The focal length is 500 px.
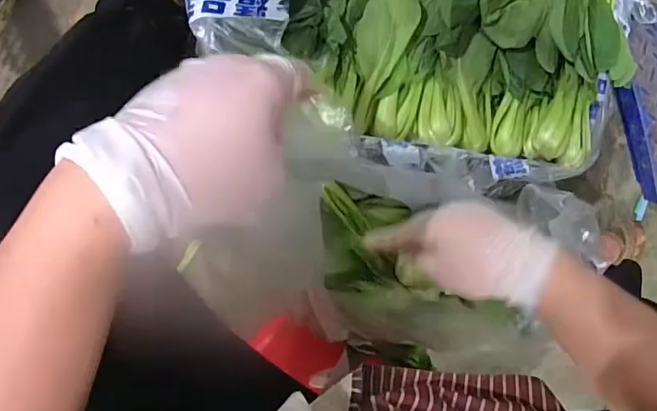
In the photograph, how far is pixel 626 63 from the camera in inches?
20.66

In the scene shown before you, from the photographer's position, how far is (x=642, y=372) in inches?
12.12

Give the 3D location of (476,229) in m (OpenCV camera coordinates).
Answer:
(0.116, 0.019, 0.380)

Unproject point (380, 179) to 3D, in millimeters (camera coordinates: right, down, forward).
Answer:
(43, -21, 406)

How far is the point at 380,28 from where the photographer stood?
507 mm

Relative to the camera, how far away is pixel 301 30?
1.697 feet

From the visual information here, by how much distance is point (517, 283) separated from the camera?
351 millimetres

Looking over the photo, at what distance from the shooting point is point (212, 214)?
8.41 inches

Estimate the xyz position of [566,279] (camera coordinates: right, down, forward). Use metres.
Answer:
(0.178, 0.055, 0.342)

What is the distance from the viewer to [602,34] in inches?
20.18

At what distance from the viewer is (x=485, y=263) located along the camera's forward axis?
1.183ft

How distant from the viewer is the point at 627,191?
0.749 metres
